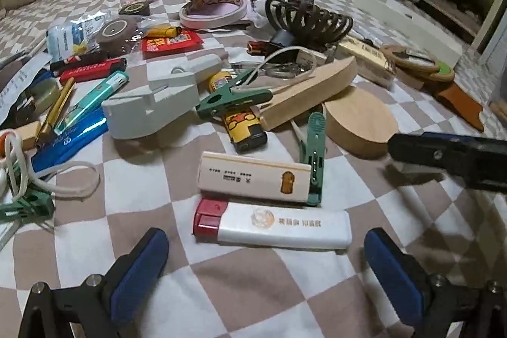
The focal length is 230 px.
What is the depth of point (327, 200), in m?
0.13
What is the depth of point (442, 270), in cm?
11.2
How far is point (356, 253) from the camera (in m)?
0.12
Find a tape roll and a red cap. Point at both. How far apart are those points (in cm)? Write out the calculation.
Tape roll: pixel (115, 38), depth ≈ 18.1 cm
Red cap: pixel (210, 210), depth ≈ 11.0 cm
Gap across the image ≈ 20.0 cm
Depth gap = 18.1 − 11.0 = 7.1 cm
Total distance = √(gap across the image² + depth gap²) = √(20.0² + 7.1²) = 21.2 cm
